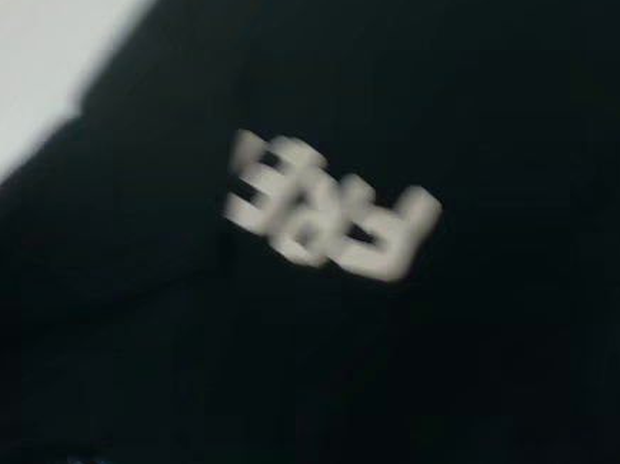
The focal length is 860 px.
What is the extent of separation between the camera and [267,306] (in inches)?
15.52

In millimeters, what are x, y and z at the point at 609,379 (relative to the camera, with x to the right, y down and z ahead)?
(104, 51, 306)

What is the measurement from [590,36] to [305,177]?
0.483ft

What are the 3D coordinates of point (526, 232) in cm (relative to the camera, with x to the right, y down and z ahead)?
(8.8, 0.0, 35.2)

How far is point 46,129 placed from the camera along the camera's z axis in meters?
0.56

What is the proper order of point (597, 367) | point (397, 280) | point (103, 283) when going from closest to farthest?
point (597, 367), point (397, 280), point (103, 283)

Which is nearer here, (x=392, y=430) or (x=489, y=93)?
(x=392, y=430)

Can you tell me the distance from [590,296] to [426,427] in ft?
0.26

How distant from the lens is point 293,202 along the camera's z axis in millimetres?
421

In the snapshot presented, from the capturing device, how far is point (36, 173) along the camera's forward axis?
529 millimetres

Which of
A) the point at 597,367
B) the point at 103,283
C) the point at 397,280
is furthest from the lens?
the point at 103,283

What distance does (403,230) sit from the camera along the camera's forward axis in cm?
38.1

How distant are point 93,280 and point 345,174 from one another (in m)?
0.15

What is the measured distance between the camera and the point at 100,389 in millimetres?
418

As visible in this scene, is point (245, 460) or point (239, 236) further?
point (239, 236)

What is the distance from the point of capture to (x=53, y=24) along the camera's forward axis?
634 mm

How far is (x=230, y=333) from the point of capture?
39.7 centimetres

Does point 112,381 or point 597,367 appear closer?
point 597,367

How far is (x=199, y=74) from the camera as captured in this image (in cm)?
51.4

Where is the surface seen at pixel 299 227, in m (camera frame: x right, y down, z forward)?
(-0.005, -0.002, 0.411)

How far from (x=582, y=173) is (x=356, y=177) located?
0.345 ft

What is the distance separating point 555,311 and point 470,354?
36 millimetres

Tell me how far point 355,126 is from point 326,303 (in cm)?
10.0
